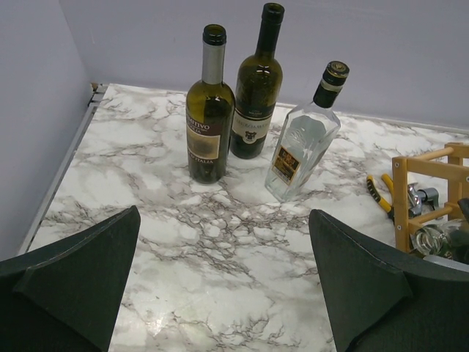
**Question:** Hey, is the rack at (422, 164) at most 0.3 m away from the gripper's fingertips if you measure in a straight line?
A) Yes
B) No
**Answer:** B) No

**Question:** Which way must the rack at (422, 164) move to reach the label, left or right?
A) right
B) left
**Answer:** B) left

